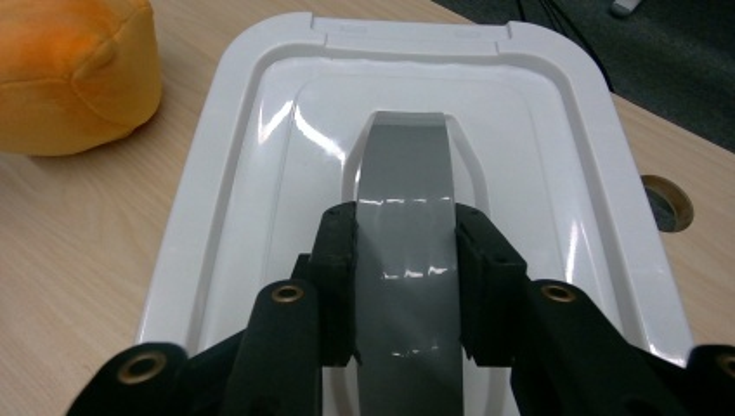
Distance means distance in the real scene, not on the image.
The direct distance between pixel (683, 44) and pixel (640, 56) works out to 18.3 centimeters.
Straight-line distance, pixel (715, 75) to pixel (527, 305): 167.9 centimeters.
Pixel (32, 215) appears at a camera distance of 27.1 centimeters.
